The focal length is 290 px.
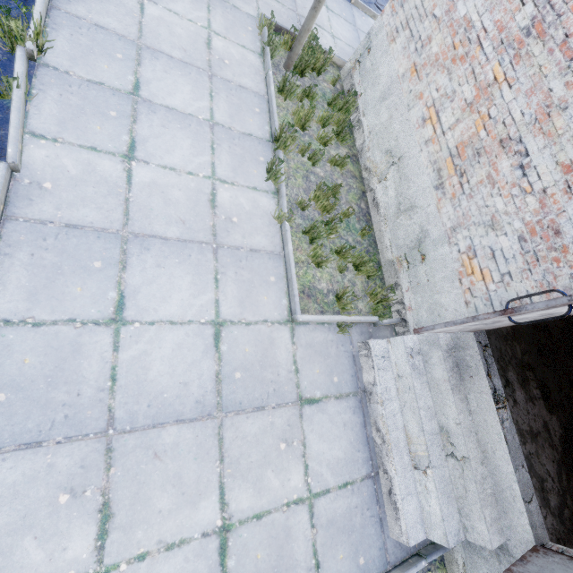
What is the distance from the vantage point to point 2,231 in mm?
2637

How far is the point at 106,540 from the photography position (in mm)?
2342

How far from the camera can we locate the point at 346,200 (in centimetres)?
520

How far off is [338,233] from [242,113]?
2.48 meters

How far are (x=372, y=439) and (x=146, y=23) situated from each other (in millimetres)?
6767

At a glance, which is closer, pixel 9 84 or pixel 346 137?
pixel 9 84

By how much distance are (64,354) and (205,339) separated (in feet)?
4.16

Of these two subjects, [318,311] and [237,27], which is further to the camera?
[237,27]

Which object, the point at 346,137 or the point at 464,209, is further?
the point at 346,137

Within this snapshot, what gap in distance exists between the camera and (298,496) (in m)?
3.19

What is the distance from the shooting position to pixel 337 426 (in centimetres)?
369

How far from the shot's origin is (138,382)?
2787 millimetres

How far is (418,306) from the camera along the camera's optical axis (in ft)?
14.5

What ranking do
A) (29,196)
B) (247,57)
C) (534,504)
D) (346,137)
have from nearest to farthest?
(29,196) → (534,504) → (247,57) → (346,137)

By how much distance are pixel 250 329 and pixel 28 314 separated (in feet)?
6.92

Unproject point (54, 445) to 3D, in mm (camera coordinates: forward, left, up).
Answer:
(2365, 1918, -1312)

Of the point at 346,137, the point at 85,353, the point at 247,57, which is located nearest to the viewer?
the point at 85,353

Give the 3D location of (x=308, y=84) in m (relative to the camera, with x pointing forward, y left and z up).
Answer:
(5.75, -0.44, 4.05)

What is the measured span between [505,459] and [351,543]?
2.03m

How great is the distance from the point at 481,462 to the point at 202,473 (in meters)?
3.26

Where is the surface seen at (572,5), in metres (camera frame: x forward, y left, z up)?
(3.05, -3.05, 2.99)

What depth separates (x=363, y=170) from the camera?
18.6ft

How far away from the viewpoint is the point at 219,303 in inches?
135
